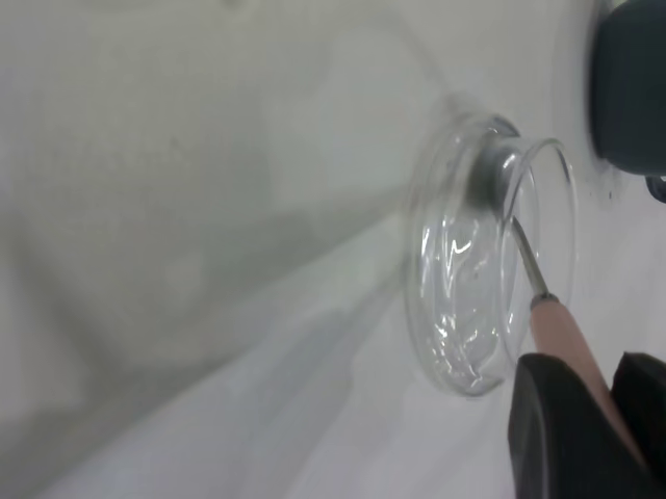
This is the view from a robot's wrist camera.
- What's the range from the camera to pixel (x=366, y=331)?
- 0.162 m.
- Depth reading at pixel (x=163, y=294)?
- 0.108 m.
- Which has more distance from the camera: pixel (x=224, y=300) or pixel (x=374, y=364)?
- Pixel (x=374, y=364).
- please estimate depth for pixel (x=431, y=260)
- 0.190 m.
- Determine whether pixel (x=258, y=342) is located at a distance greater than 0.08 m from the camera. Write 1 for yes and 0 for no.
- 1
- Give the depth of pixel (x=276, y=447) relative to the camera.
- 0.135 m.
